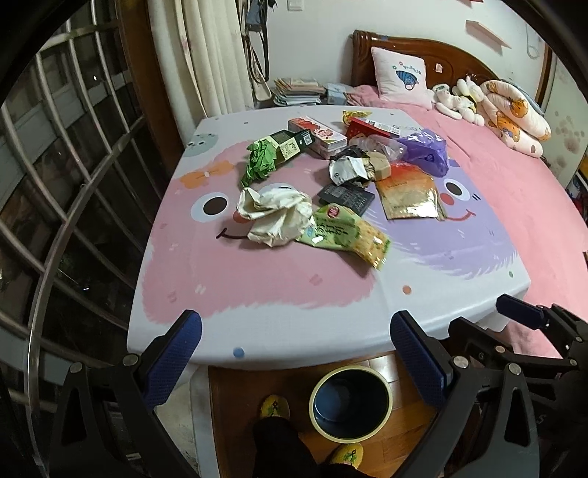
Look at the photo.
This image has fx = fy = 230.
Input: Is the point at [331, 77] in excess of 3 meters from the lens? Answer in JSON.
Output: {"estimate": false}
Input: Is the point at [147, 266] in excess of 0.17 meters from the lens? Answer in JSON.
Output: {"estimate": true}
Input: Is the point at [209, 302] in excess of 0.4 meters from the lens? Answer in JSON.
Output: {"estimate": false}
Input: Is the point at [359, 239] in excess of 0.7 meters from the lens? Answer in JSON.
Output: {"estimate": false}
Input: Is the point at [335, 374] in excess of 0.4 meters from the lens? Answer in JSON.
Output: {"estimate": true}
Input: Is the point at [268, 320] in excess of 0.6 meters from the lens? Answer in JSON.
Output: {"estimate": false}
